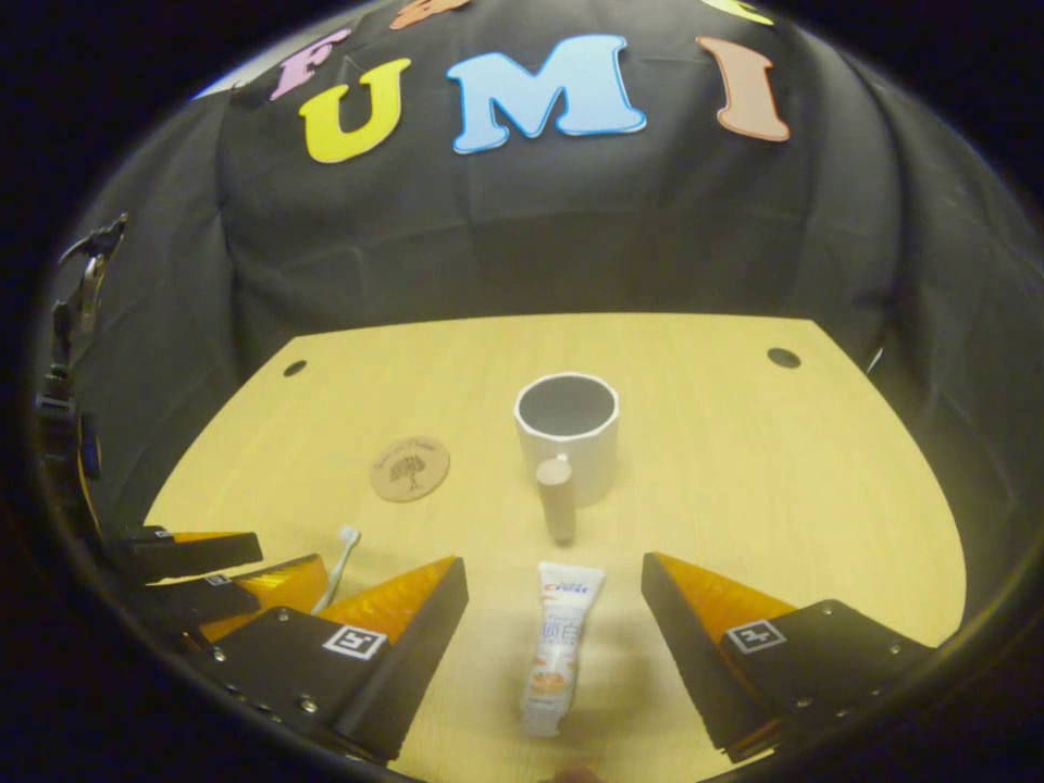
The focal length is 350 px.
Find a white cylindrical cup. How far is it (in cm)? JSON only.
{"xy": [567, 400], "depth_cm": 28.9}
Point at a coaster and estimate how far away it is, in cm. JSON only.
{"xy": [407, 469], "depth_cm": 32.5}
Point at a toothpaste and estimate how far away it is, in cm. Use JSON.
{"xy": [571, 583], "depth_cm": 21.8}
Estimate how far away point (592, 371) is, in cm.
43.6
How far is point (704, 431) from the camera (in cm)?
33.4
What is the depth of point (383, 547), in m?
0.26
